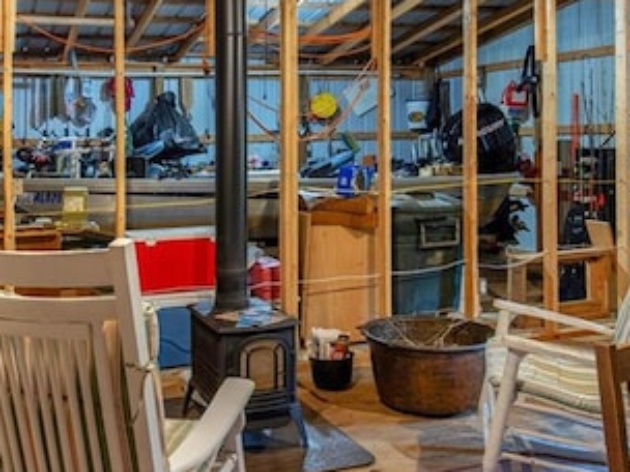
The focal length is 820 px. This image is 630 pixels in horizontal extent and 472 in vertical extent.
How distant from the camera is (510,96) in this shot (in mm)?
7356

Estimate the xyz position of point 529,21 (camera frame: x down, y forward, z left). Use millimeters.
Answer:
(-2389, 8783, -2388)

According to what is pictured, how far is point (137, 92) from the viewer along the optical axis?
1116cm

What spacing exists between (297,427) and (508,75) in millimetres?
6758

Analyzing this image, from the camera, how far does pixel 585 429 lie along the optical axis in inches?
149

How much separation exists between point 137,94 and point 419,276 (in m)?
6.74

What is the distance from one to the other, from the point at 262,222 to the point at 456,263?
1448 mm

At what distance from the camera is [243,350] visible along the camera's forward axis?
362cm

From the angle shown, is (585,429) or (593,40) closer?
(585,429)

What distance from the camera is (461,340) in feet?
13.9

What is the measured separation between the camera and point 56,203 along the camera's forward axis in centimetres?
663

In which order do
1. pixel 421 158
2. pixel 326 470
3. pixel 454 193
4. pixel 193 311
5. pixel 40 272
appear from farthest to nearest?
pixel 421 158 → pixel 454 193 → pixel 193 311 → pixel 326 470 → pixel 40 272

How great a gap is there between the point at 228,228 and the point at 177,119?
151 inches

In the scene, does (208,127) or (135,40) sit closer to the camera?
(135,40)

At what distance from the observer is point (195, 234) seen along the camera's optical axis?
527cm

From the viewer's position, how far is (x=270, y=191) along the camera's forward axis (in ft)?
19.9

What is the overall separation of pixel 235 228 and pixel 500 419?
158 centimetres

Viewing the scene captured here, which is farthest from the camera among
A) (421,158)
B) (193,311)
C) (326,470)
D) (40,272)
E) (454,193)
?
(421,158)

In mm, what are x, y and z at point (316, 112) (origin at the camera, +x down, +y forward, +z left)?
(-1078, 7105, -15)

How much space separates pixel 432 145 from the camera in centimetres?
985

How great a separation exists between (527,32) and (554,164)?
426 centimetres

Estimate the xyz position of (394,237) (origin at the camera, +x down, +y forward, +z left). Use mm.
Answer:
(4, 5538, -546)

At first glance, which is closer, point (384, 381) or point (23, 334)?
point (23, 334)
